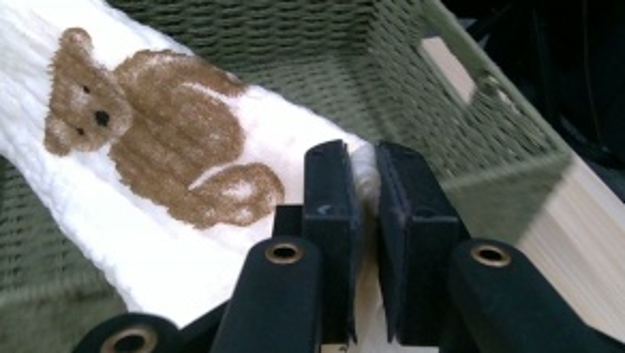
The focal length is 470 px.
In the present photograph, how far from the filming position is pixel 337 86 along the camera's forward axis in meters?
0.425

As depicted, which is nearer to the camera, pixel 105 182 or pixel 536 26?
pixel 105 182

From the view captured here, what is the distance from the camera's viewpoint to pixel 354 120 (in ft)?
1.308

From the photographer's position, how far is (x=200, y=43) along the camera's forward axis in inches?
16.06

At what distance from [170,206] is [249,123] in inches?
1.32

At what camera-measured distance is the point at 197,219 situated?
12.5 centimetres

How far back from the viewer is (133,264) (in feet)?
0.430

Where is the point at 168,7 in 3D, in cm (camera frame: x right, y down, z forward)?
(-11.9, -13.9, 37.4)

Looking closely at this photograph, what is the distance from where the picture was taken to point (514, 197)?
0.259 meters

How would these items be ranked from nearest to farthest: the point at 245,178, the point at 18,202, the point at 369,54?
the point at 245,178 < the point at 18,202 < the point at 369,54

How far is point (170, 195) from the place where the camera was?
13.0 centimetres

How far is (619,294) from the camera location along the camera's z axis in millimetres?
325

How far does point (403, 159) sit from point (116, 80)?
90 mm

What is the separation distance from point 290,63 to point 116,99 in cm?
32.1

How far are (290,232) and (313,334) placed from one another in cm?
2.9

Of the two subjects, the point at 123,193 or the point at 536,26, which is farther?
the point at 536,26

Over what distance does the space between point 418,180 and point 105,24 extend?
112mm

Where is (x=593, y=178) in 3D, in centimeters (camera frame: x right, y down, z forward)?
(23.6, 0.2, 38.8)

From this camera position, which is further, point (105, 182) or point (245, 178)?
point (105, 182)

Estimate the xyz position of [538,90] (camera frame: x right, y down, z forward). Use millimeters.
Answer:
(673, -256, 1367)

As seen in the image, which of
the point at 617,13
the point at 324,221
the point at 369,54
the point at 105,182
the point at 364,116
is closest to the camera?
the point at 324,221

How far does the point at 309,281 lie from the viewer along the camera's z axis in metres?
0.065
